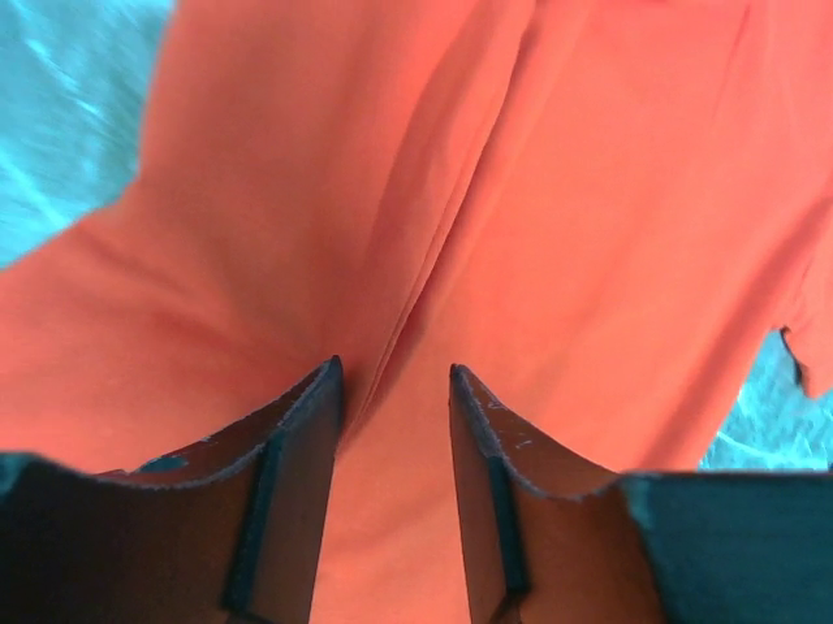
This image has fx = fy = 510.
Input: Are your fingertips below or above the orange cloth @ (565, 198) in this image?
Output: below
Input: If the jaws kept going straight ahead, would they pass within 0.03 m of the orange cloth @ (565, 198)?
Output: nope
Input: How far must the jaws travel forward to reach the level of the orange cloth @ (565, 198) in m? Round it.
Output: 0.08 m
